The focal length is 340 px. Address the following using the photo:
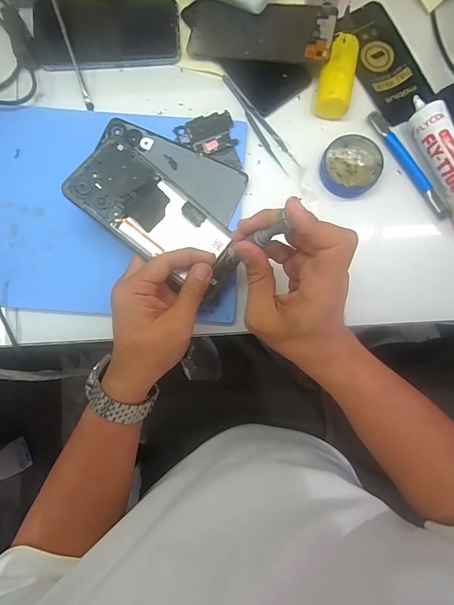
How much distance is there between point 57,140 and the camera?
370mm

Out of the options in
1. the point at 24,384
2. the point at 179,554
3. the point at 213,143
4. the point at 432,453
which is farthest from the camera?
the point at 24,384

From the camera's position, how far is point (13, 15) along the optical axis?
0.369 metres

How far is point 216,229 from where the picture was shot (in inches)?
13.17

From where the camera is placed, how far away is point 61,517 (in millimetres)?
309

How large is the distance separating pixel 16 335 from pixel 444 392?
0.713m

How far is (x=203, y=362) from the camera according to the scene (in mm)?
527

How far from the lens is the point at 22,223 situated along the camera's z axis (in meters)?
0.356

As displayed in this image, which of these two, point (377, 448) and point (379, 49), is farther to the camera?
point (379, 49)

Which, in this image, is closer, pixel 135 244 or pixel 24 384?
pixel 135 244

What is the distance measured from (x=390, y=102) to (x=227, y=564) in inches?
18.65

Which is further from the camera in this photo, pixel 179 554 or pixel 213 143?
pixel 213 143

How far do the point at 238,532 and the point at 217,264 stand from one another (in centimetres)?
22.8

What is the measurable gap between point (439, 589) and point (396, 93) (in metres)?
0.463

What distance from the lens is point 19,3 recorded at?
0.390 metres

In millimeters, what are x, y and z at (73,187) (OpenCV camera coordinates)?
(-134, -101, 298)

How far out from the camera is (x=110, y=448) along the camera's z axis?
1.022ft

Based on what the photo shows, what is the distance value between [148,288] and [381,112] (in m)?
0.329

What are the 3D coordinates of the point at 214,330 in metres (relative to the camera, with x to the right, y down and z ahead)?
(-0.013, 0.029, 0.353)

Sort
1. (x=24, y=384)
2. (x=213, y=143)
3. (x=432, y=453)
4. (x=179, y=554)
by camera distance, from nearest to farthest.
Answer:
(x=179, y=554) → (x=432, y=453) → (x=213, y=143) → (x=24, y=384)

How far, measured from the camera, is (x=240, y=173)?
36.5cm

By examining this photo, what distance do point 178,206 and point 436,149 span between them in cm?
27.0

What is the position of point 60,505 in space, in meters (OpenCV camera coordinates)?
(-0.153, 0.187, 0.312)
